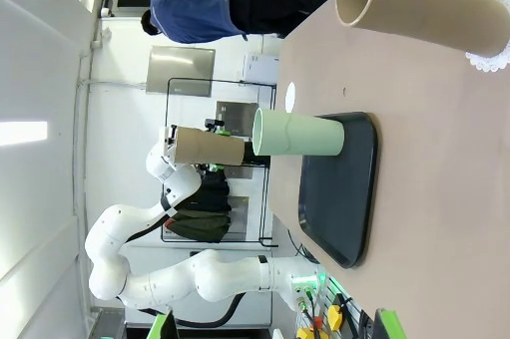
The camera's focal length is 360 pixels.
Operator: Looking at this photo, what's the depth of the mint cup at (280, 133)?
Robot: around 60.5 cm
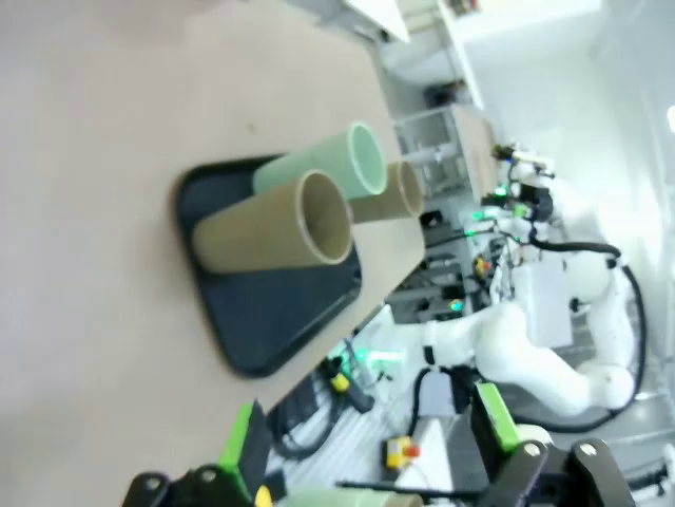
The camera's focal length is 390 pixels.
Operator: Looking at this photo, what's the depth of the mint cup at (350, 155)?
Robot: around 40.5 cm
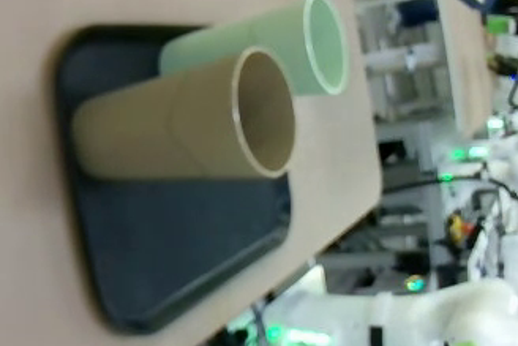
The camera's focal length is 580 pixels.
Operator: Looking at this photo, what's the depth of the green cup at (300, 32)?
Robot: around 44.7 cm
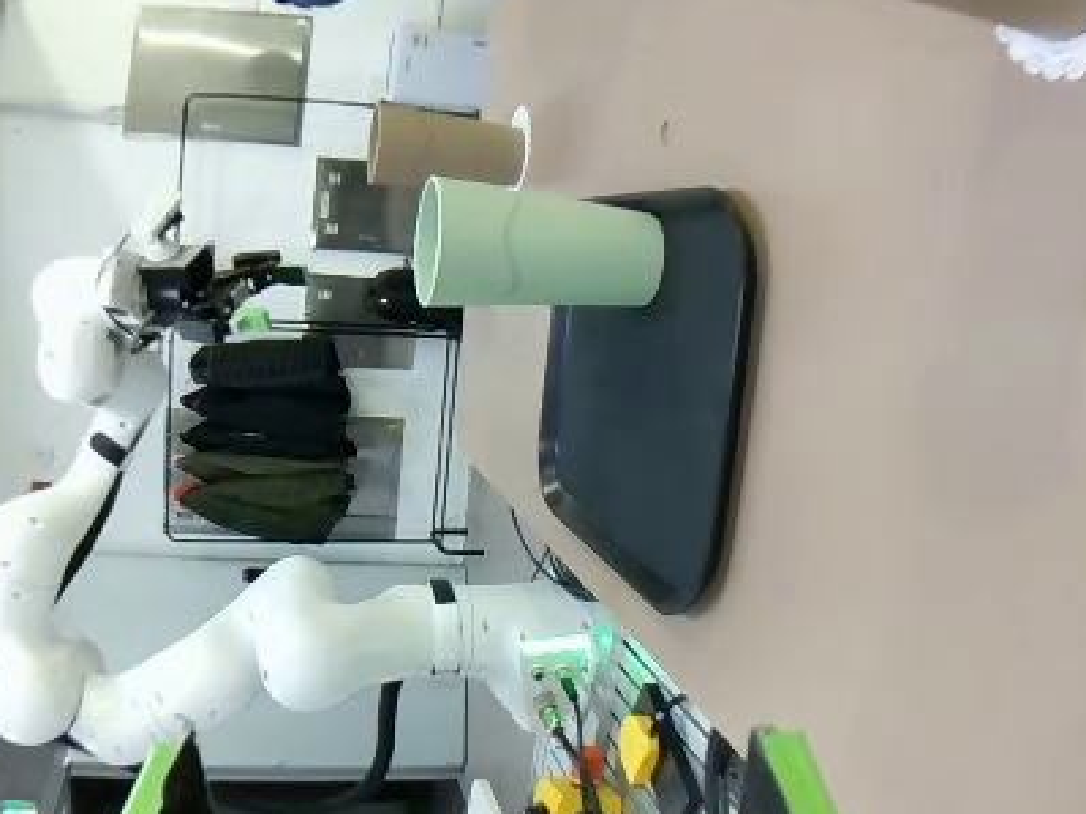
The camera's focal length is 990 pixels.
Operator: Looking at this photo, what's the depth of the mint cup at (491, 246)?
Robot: around 60.4 cm
